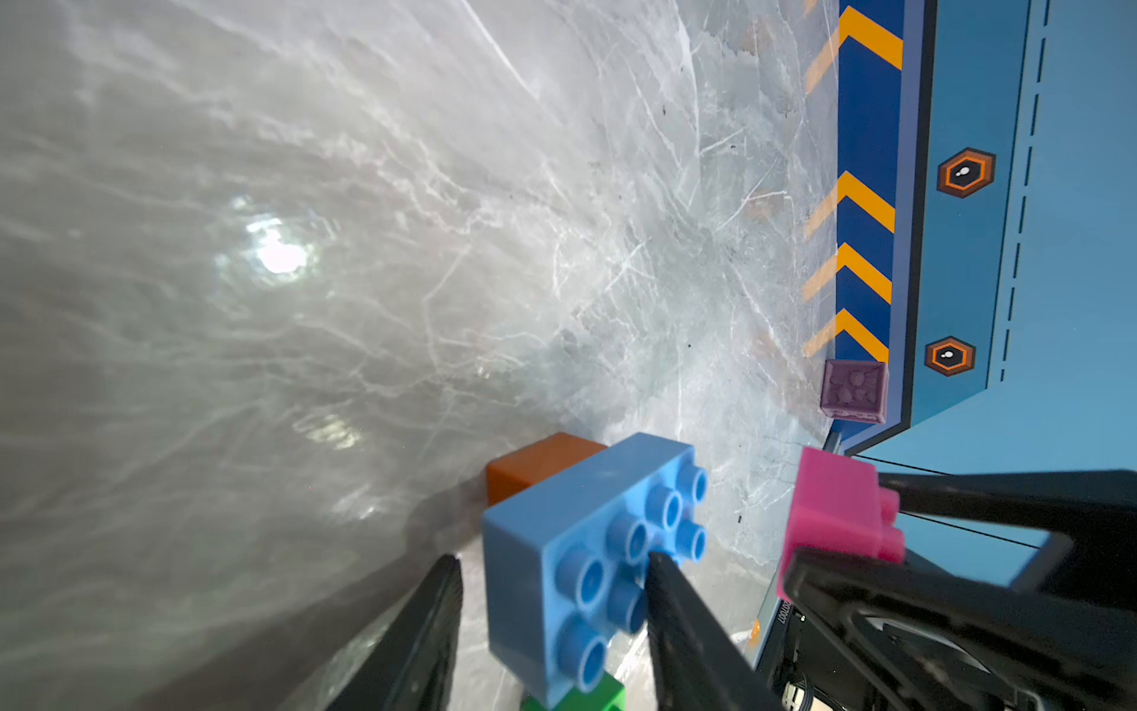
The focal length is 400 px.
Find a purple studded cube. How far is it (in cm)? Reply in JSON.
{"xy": [854, 388], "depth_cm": 44.8}
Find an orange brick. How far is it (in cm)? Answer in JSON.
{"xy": [562, 450], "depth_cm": 11.9}
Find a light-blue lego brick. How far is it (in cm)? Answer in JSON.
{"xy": [570, 537], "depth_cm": 7.8}
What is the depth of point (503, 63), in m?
0.11
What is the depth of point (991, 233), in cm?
43.2
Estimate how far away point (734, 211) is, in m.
0.23
